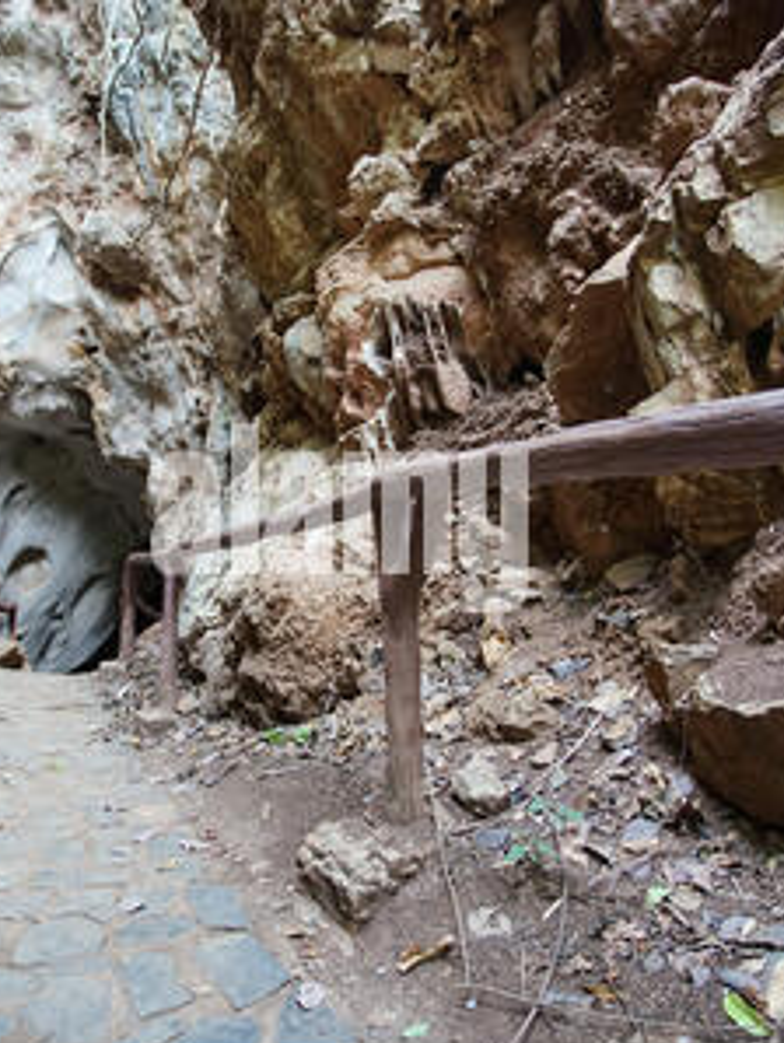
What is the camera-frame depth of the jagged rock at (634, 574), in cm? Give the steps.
Edge pixels: (604, 580), (658, 563)
Real span across the line of sight ≈ 30.3 cm
Span in pixels = √((658 - 604)² + (580 - 563)²) = 57 px
Focal length ≈ 660 px
Distance = focal length · real span / span in pixels = 660 · 30.3 / 57 = 350.8 cm
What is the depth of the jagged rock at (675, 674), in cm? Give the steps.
Edge pixels: (641, 655), (717, 655)
Real span across the line of sight ≈ 29.3 cm
Span in pixels = 717 - 641 = 76 px
Distance = focal length · real span / span in pixels = 660 · 29.3 / 76 = 254.4 cm
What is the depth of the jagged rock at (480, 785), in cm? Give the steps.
Edge pixels: (460, 765), (503, 810)
Real span across the line of sight ≈ 24.0 cm
Span in pixels = √((503 - 460)² + (810 - 765)²) = 62 px
Distance = focal length · real span / span in pixels = 660 · 24.0 / 62 = 255.5 cm
